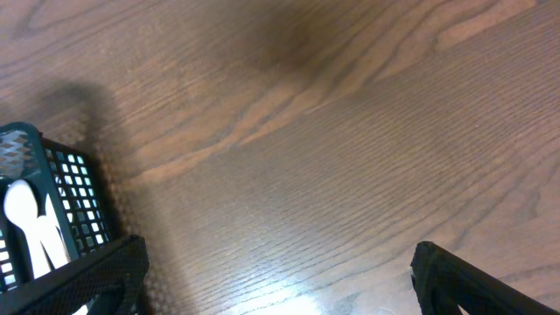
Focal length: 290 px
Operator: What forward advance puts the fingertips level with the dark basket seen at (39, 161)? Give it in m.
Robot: 0.139 m
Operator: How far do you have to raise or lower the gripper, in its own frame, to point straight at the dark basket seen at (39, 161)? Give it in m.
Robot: 0.030 m down
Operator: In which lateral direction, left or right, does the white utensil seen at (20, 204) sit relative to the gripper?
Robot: Left
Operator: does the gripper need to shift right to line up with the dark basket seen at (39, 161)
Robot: No
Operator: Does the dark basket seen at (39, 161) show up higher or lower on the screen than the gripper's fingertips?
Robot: Higher
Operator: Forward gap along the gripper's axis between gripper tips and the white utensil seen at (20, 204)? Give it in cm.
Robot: 18.2 cm
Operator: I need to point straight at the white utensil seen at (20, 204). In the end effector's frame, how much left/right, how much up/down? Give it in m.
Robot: 0.280 m to the left / 0.103 m down
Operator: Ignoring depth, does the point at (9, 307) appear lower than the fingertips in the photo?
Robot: Yes
